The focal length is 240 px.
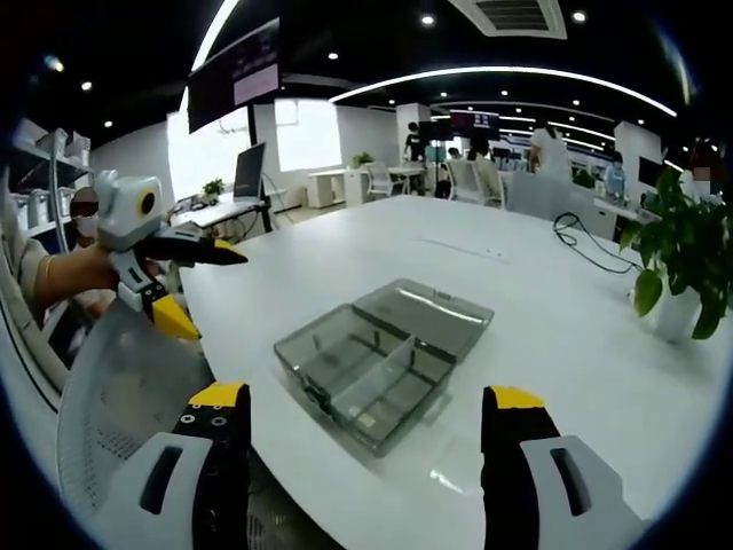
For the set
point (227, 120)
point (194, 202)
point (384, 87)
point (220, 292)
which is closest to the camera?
point (220, 292)

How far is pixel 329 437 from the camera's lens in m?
0.196

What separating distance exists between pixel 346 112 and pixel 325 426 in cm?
623.7

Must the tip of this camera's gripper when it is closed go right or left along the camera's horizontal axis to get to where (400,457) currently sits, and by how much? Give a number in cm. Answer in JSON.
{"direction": "right", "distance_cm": 2.6}

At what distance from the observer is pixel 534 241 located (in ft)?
2.008

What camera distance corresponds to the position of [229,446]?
0.079 metres

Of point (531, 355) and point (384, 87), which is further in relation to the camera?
point (384, 87)

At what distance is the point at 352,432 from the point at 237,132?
5.129m

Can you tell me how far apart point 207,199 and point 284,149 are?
2566mm

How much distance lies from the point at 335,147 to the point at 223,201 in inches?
136.04

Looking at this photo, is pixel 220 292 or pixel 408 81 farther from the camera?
pixel 408 81

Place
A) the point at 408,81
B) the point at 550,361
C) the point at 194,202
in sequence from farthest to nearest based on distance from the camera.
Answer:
the point at 408,81 > the point at 194,202 > the point at 550,361

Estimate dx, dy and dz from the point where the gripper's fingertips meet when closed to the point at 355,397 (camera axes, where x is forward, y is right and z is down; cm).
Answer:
(7.8, -1.4, 4.5)

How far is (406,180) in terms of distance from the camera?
140.73 inches

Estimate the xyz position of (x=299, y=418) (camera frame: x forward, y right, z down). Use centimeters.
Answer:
(21.5, -7.0, 14.3)

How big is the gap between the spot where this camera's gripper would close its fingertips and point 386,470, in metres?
0.110

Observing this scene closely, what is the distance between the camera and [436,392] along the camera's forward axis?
0.194m

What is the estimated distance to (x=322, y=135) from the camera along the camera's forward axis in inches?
185.35

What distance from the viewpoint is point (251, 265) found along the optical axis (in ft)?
1.894

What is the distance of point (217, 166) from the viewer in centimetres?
354.3

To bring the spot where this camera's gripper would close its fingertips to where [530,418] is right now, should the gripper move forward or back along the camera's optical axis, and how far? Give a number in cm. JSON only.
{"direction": "back", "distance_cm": 3.4}

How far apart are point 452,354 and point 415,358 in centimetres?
5.0

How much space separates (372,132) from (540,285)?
6.309 m

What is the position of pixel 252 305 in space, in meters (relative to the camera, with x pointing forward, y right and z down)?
(0.412, -0.211, 0.046)

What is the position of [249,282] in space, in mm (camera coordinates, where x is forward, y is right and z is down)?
(493, -261, 5)

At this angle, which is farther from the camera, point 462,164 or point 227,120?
point 227,120

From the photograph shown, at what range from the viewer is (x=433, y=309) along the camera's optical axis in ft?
1.064
